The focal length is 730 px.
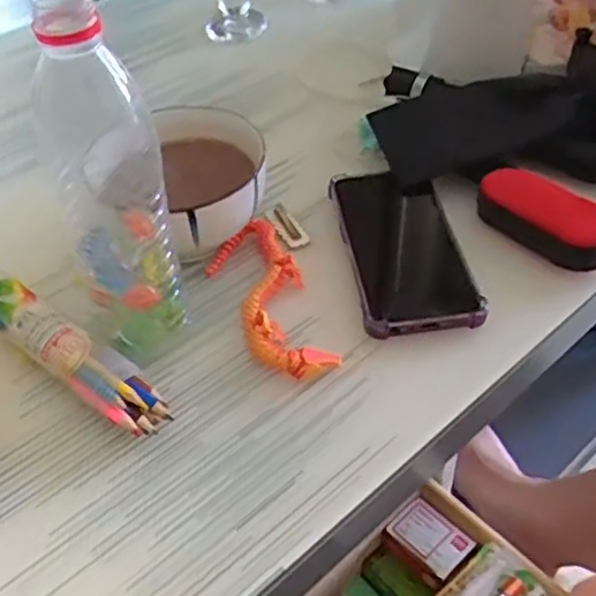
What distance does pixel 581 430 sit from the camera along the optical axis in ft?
3.28

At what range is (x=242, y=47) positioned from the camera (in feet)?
2.35

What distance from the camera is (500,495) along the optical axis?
0.62 m

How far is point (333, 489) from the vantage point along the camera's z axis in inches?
15.82

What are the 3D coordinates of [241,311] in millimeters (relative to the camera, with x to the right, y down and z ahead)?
(-37, 9, 480)

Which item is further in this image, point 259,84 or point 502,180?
point 259,84

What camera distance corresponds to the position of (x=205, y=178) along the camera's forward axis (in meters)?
0.55

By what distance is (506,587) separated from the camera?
1.539ft

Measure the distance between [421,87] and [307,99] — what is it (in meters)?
0.10

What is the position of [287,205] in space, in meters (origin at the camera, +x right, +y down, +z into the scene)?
(-0.008, -0.070, 0.551)

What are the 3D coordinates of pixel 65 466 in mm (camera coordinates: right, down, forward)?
(-132, 95, 417)

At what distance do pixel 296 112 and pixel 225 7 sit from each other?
17.6 cm

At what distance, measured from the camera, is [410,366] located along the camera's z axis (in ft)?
1.48

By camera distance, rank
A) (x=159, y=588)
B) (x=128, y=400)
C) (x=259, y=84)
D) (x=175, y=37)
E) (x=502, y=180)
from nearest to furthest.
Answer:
(x=159, y=588) → (x=128, y=400) → (x=502, y=180) → (x=259, y=84) → (x=175, y=37)

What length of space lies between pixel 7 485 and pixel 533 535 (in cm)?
40.5

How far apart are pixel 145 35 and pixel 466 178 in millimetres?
397

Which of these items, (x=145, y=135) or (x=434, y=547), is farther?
(x=434, y=547)

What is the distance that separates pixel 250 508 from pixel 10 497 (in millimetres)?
132

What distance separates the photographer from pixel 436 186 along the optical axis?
0.52 meters

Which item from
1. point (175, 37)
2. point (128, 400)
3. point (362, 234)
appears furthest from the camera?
point (362, 234)

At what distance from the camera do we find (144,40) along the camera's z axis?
0.75m

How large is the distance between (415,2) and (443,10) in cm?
2.5

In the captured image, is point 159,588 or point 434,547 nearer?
point 159,588
